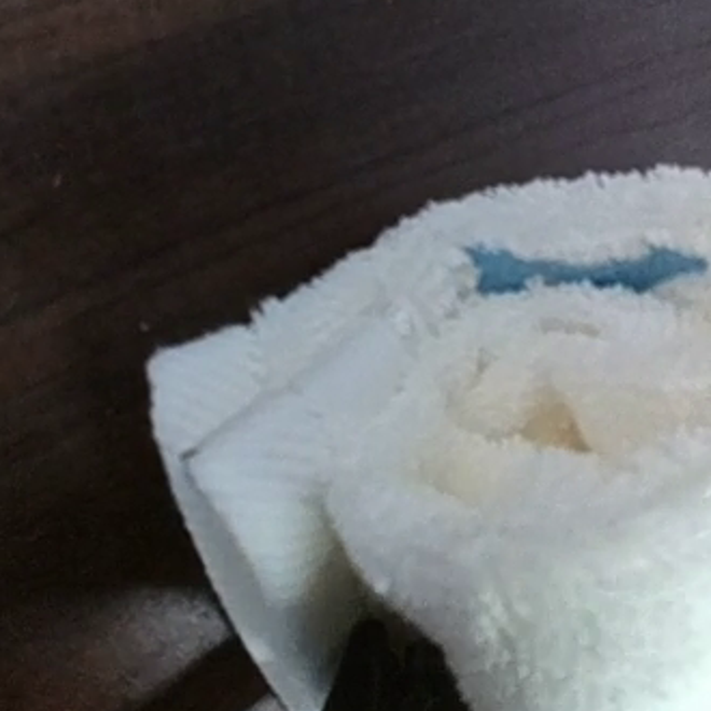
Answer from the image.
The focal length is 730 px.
lateral and vertical gripper move to the towel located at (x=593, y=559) (inches; positive means right and down)	+0.6, -1.8
